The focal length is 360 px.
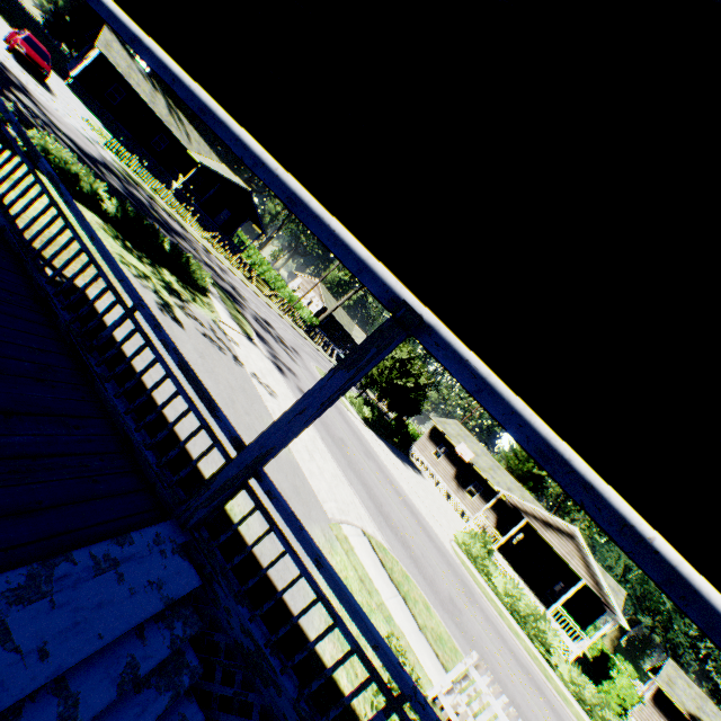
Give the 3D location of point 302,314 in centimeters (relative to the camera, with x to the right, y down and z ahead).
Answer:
(-726, -571, 4512)

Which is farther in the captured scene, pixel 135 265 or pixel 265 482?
pixel 135 265

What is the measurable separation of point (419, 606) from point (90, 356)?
1012 centimetres

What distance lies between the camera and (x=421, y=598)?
1057 centimetres

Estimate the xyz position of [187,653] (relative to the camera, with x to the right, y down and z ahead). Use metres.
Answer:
(-1.56, 2.65, 3.25)

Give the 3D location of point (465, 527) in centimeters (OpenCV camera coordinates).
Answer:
(899, 1428, 3078)

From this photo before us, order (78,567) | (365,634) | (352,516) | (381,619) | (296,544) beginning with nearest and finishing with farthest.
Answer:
(78,567) → (365,634) → (296,544) → (381,619) → (352,516)

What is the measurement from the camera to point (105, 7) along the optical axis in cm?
586

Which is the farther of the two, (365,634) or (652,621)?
(652,621)

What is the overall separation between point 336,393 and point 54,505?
250 cm

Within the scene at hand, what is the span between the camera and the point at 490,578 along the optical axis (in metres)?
20.9

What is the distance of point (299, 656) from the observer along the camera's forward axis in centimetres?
334

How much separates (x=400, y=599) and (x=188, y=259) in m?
14.9

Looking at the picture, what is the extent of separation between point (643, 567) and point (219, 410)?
419 cm

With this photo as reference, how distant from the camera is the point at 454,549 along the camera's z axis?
20375 mm

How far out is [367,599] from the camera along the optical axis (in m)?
8.11

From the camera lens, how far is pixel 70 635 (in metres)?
2.29

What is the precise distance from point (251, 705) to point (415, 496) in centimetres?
1987

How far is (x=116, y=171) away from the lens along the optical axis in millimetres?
21578

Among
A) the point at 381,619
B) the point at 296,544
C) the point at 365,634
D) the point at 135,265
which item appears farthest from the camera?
the point at 135,265

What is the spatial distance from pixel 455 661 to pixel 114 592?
9.84 metres

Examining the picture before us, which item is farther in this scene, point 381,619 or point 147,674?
point 381,619

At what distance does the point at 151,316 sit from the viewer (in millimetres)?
4398
